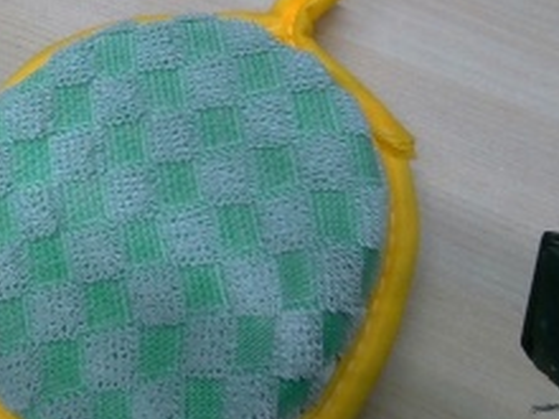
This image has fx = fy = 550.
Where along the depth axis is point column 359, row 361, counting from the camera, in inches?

Around 5in.

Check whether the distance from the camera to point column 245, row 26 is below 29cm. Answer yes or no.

Yes.

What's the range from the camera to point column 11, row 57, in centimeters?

Approximately 16cm.

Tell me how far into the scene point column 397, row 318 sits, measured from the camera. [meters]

0.13m.

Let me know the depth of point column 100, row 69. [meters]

Point column 100, row 69 sits about 0.13m away.

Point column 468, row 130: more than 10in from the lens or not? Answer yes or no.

No.

